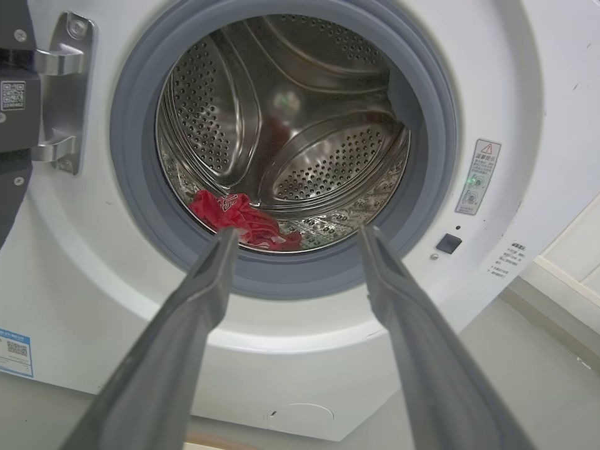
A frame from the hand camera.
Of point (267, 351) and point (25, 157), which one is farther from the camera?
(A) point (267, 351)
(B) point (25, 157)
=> (A) point (267, 351)
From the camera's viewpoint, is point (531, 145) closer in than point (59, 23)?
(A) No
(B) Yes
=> (A) No
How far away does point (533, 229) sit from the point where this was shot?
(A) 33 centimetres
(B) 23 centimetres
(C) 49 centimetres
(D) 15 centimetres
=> (A) 33 centimetres
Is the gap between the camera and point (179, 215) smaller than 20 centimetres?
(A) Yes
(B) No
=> (B) No
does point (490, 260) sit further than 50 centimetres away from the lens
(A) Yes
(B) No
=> (B) No
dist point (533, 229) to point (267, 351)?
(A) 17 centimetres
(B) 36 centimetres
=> (B) 36 centimetres
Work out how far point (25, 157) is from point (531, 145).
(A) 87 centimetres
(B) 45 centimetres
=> (B) 45 centimetres
